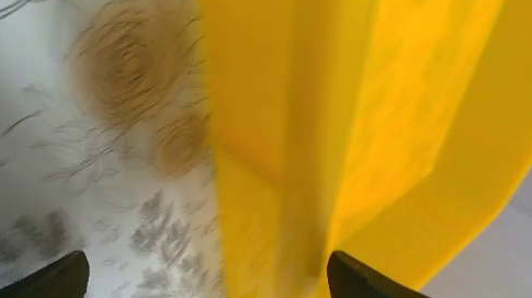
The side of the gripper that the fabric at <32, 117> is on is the left.
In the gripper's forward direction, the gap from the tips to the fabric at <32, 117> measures 0.013 metres.
